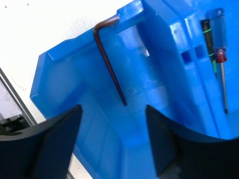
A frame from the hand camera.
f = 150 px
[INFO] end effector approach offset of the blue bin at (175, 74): 0.035 m
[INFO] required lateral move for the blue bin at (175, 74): right
